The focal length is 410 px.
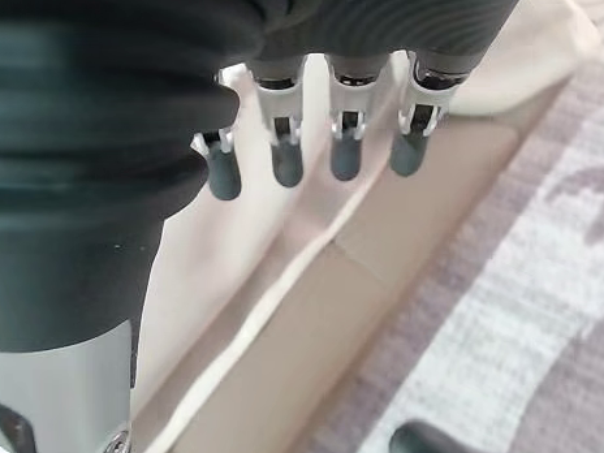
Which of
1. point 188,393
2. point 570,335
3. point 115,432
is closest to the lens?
point 115,432

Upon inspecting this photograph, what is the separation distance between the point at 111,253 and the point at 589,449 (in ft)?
1.80

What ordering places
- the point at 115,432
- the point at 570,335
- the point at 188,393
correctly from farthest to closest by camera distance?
the point at 570,335 > the point at 188,393 > the point at 115,432

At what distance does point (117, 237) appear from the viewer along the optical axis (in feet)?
0.20

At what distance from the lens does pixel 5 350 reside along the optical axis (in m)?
0.06

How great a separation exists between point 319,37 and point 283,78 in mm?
50

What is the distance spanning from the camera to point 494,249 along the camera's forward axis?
1.788ft

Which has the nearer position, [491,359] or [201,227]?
[201,227]

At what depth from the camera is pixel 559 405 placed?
0.45 metres

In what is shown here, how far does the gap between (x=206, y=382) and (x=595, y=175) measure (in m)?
0.56

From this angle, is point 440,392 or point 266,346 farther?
point 440,392

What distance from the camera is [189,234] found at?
31.5 centimetres

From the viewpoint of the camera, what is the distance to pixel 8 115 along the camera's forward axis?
0.05 metres

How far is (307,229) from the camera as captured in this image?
1.192 feet

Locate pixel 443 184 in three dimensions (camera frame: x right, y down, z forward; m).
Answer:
(0.132, -0.039, 0.385)

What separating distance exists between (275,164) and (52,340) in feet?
0.43

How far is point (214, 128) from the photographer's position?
0.233ft

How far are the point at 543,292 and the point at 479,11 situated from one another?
1.677ft

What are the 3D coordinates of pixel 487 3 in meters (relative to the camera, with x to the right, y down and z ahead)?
(0.038, -0.045, 0.086)

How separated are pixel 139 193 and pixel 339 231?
1.036ft

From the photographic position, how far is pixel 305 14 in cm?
7.8

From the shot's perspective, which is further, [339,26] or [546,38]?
[546,38]

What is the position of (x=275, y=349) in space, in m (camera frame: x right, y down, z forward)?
(-0.022, 0.104, 0.339)
